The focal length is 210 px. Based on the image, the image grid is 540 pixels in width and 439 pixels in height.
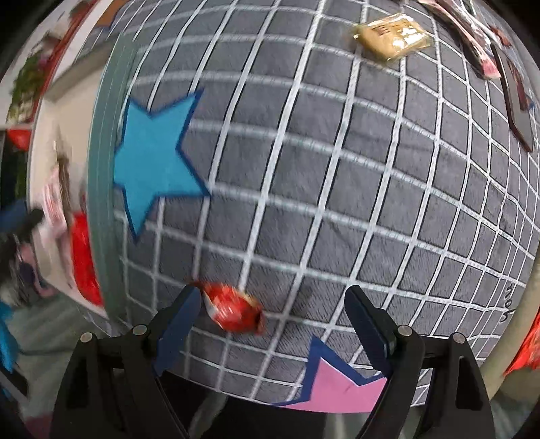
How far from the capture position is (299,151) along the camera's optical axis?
0.121 meters

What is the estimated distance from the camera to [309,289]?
0.454ft

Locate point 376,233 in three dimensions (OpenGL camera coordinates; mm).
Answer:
(68, -2, -124)

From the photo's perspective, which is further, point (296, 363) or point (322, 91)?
point (296, 363)

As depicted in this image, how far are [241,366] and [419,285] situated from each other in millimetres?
169

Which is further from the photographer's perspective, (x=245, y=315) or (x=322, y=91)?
(x=245, y=315)

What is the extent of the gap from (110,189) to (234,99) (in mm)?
133

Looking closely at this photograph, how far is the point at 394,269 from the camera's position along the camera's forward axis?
12.7 centimetres

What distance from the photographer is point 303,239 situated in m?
0.132

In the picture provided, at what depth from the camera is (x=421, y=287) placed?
0.415 feet

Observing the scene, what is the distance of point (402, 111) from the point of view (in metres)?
0.104

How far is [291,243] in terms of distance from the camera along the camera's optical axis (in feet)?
0.439

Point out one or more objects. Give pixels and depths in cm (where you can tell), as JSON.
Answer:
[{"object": "yellow packet", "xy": [392, 34]}, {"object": "grey checked cloth", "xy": [338, 169], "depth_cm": 12.0}, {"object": "small red wrapped candy", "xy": [233, 312], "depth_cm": 14.4}]

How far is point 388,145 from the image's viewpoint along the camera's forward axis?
111 millimetres

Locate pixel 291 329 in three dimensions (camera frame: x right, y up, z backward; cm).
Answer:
(1.5, -7.6, -14.7)

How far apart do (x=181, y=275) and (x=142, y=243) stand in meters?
0.044

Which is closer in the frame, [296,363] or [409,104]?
[409,104]

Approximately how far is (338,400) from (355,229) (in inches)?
7.52
